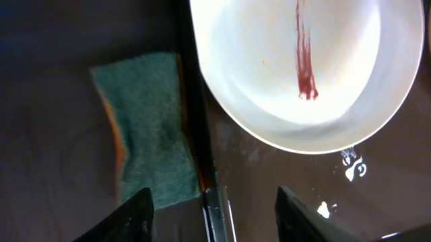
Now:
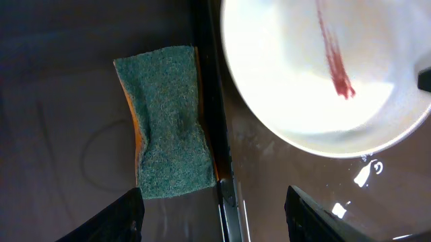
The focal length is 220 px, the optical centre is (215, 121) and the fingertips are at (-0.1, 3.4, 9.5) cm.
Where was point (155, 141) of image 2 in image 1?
[137, 152]
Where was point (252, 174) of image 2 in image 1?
[238, 181]
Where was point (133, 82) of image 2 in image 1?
[112, 91]
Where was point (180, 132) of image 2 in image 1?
[163, 142]
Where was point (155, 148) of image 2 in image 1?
[137, 159]
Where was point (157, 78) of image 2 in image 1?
[138, 87]
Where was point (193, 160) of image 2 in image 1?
[177, 171]
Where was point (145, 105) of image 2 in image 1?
[126, 114]
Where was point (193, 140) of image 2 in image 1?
[177, 150]
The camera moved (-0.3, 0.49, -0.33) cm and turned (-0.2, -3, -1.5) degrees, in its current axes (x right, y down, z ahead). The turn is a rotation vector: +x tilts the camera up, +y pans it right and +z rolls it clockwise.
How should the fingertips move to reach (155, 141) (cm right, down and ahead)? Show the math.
Same point in image 1: (137, 152)
Lens distortion: small
Without the rotation = (137, 152) rotated by (0.2, 3, 1.5) degrees = (149, 149)
Parallax in y = 149 - 141 = 8 px, too small to triangulate
Depth ≈ 14.2 cm
Right of the camera = (x - centre x) · depth / focal length = (155 - 215) · 14.2 / 220 = -3.9 cm
Down from the camera = (y - centre y) · depth / focal length = (141 - 121) · 14.2 / 220 = 1.3 cm
Offset = (right, down, depth) - fingertips = (-3.9, 1.3, 14.2) - (-0.1, 3.4, 9.5) = (-3.8, -2.1, 4.7) cm
Between the fingers? no
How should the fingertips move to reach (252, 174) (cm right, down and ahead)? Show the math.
Same point in image 1: (238, 181)
Lens distortion: small
Without the rotation = (238, 181) rotated by (0.2, 3, 1.5) degrees = (248, 181)
Parallax in y = 181 - 174 = 7 px, too small to triangulate
Depth ≈ 17.6 cm
Right of the camera = (x - centre x) · depth / focal length = (252 - 215) · 17.6 / 220 = 3.0 cm
Down from the camera = (y - centre y) · depth / focal length = (174 - 121) · 17.6 / 220 = 4.2 cm
Offset = (right, down, depth) - fingertips = (3.0, 4.2, 17.6) - (-0.1, 3.4, 9.5) = (3.1, 0.8, 8.1) cm
Between the fingers? no
